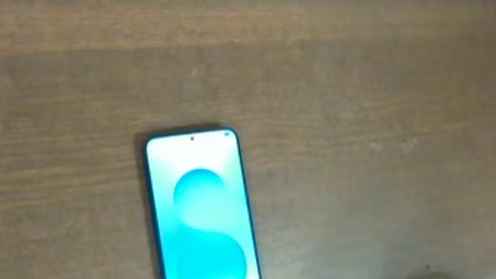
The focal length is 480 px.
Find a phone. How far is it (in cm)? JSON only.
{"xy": [203, 226], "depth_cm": 36.0}
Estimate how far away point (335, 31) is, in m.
0.440
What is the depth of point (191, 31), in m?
0.388
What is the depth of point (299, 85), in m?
0.418
